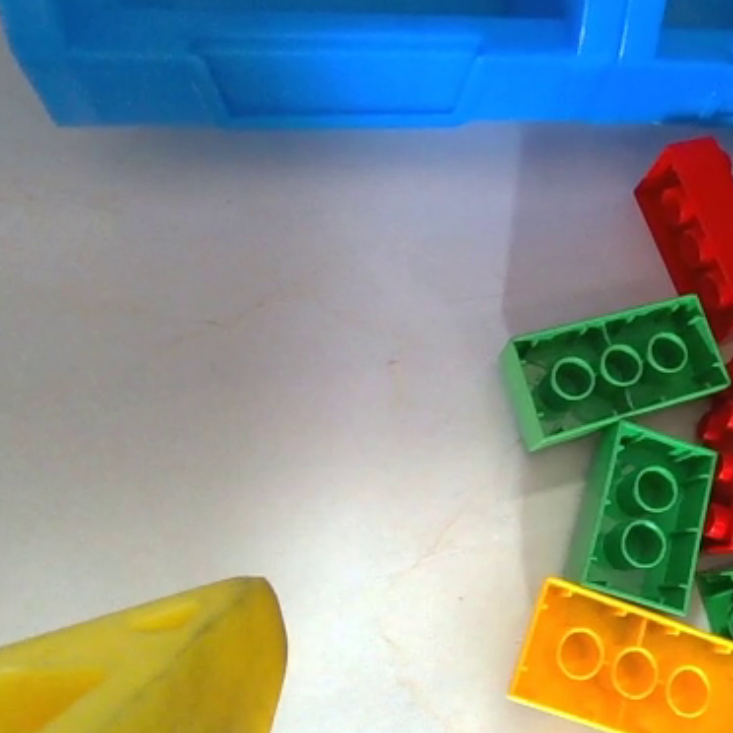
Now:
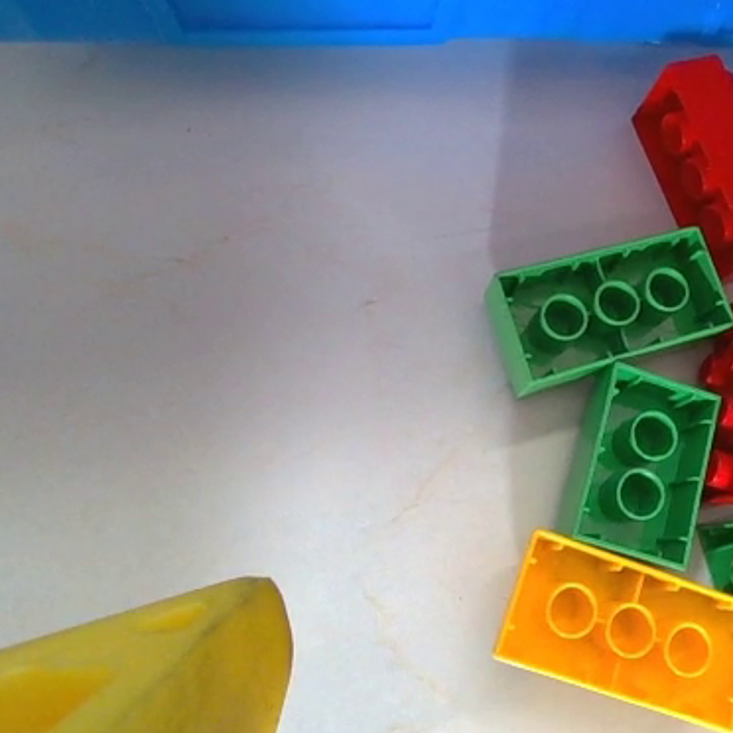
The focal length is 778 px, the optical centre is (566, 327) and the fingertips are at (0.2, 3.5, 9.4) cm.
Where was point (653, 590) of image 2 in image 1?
[655, 634]
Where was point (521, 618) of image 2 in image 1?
[533, 660]
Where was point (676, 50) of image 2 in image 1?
[676, 131]
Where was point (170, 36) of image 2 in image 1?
[218, 121]
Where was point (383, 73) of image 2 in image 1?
[405, 151]
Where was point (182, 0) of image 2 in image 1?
[232, 92]
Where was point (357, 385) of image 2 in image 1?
[380, 440]
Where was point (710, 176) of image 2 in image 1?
[706, 246]
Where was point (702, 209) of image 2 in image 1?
[699, 278]
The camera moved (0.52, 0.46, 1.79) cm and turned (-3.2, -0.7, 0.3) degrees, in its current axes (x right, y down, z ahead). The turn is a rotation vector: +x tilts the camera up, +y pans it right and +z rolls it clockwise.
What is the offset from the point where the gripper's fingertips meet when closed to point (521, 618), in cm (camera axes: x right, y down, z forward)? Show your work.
In image 1: (533, 660)
Lens distortion: small
Corrected for the turn = (533, 660) rotated by (3.2, 0.7, -0.3) degrees = (545, 610)
Disparity in x = 545 − 521 = 24 px
Pixels from centre = 545 − 566 = -21 px
Depth = (focal length × move right − pixels from centre × move ahead) / disparity = (778 × 0.52 − (-21) × 1.79) / 24 = (404.56 − (-37.59)) / 24 = 442.15 / 24 = 18.4 cm
Right of the camera = (x − centre x) × depth / focal length = (521 − 566) × 18.4 / 778 = -1.1 cm
Down from the camera = (y − centre y) × depth / focal length = (618 − 327) × 18.4 / 778 = 6.9 cm
Offset = (right, down, depth) − fingertips = (-1.1, 6.9, 18.4) − (0.2, 3.5, 9.4) = (-1.3, 3.4, 9.0) cm
Between the fingers? no
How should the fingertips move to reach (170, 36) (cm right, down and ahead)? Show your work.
In image 1: (218, 121)
Lens distortion: small
Corrected for the turn = (218, 121) rotated by (3.2, 0.7, -0.3) degrees = (223, 77)
Disparity in x = 223 − 170 = 53 px
Pixels from centre = 223 − 566 = -343 px
Depth = (focal length × move right − pixels from centre × move ahead) / disparity = (778 × 0.52 − (-343) × 1.79) / 53 = (404.56 − (-613.97)) / 53 = 1018.53 / 53 = 19.2 cm
Right of the camera ≈ -9.9 cm
Down from the camera ≈ -7.3 cm
Offset = (right, down, depth) − fingertips = (-9.9, -7.3, 19.2) − (0.2, 3.5, 9.4) = (-10.1, -10.8, 9.8) cm
Between the fingers? no
